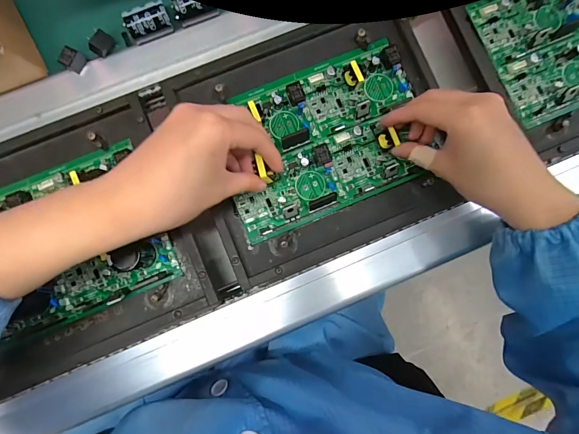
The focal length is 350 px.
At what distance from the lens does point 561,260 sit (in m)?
0.259

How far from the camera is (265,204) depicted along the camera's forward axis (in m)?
0.358

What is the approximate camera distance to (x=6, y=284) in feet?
0.657

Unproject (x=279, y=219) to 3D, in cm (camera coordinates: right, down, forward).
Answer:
(-1.0, 0.3, 35.8)

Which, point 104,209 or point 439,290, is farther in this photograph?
point 439,290

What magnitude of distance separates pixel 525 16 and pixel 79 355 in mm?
587

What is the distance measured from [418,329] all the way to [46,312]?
3.317ft

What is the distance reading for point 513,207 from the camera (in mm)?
272

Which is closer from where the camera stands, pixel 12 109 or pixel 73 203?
pixel 73 203

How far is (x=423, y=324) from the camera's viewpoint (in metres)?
1.081

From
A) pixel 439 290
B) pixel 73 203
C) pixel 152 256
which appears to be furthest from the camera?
pixel 439 290

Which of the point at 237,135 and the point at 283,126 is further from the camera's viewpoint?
the point at 283,126

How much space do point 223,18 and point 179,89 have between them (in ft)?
0.308

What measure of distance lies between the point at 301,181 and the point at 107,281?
219 mm

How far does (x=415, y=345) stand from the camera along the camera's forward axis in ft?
3.523

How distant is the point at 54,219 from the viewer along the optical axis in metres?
0.212

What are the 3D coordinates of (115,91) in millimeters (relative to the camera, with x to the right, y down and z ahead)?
(-180, -130, 360)

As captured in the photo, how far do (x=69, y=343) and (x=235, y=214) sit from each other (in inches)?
8.06

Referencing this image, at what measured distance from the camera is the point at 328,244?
35.6 cm

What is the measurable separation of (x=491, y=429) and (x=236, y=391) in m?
0.235

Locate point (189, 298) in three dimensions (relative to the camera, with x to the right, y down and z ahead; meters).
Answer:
(-0.099, 0.081, 0.345)

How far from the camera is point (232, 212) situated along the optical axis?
0.358m

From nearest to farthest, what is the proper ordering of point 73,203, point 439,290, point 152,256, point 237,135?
1. point 73,203
2. point 237,135
3. point 152,256
4. point 439,290
